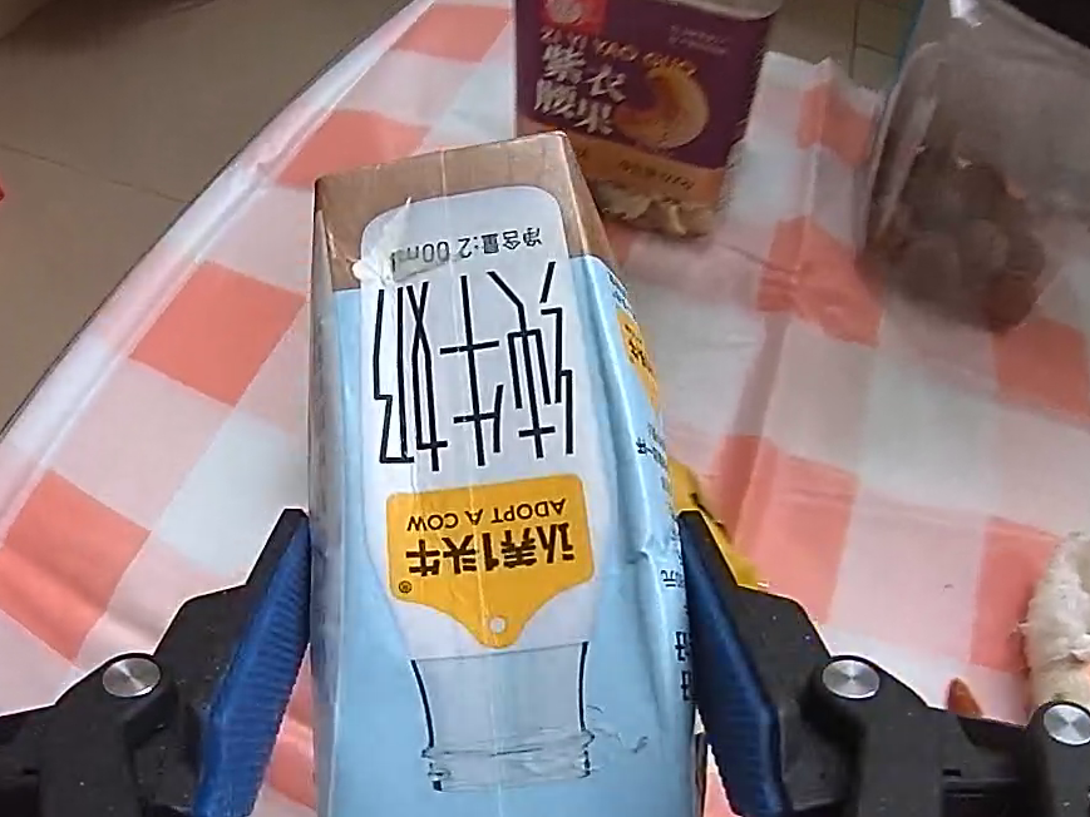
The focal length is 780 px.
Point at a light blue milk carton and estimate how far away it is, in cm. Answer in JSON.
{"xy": [499, 649], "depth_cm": 9.4}
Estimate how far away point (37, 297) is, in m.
0.673
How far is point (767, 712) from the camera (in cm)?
7.3
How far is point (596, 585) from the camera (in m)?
0.097
